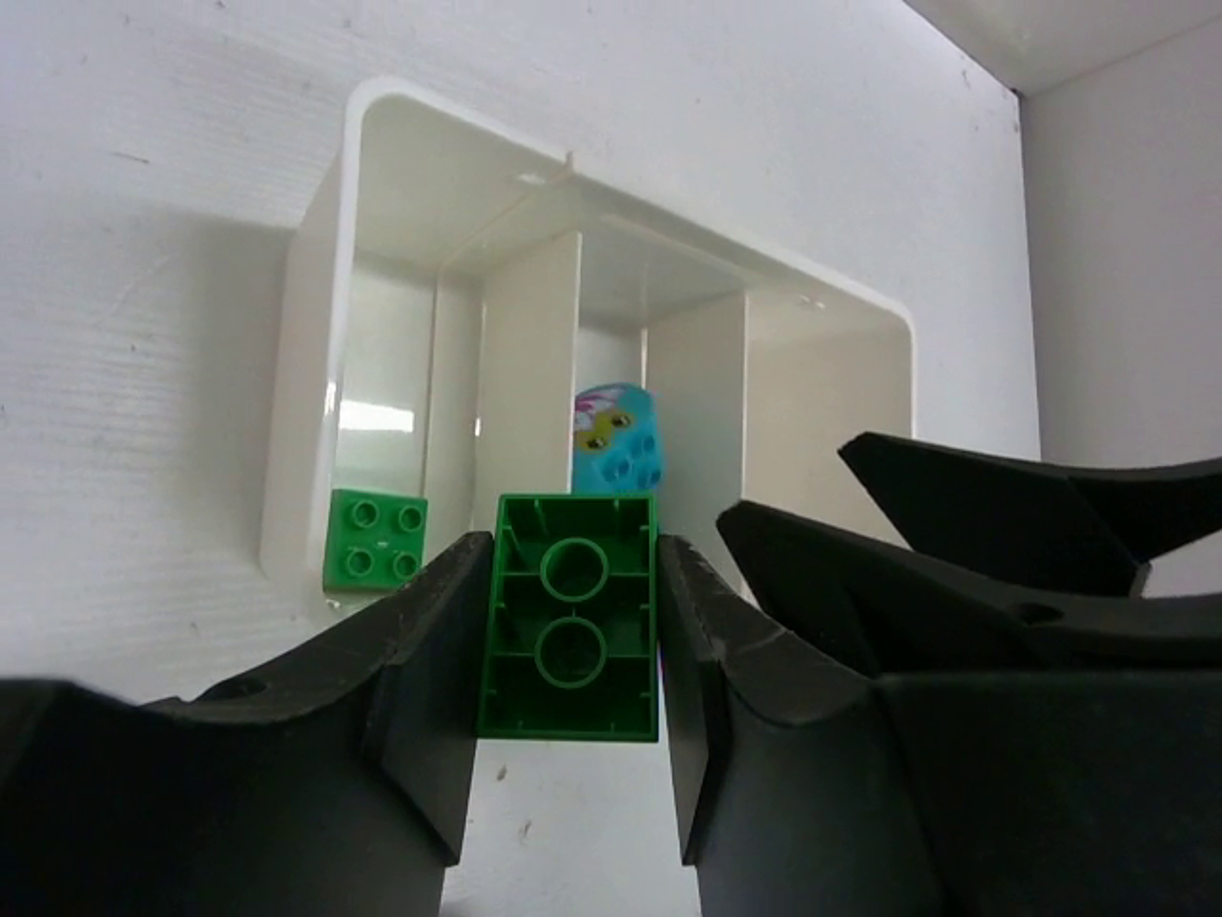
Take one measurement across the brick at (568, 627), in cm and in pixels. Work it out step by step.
Real size ≈ 4.7 cm
Edge pixels: (568, 495), (568, 740)
Apparent size = 740 − 495 = 245 px
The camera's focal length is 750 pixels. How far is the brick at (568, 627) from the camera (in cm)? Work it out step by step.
Distance from the camera = focal length × real size / apparent size = 750 × 4.7 / 245 = 14.4 cm
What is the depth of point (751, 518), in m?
0.192
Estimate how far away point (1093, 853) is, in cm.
3.0
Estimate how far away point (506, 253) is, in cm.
27.2
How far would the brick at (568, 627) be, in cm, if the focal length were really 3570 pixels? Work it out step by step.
Distance from the camera = focal length × real size / apparent size = 3570 × 4.7 / 245 = 68.5 cm
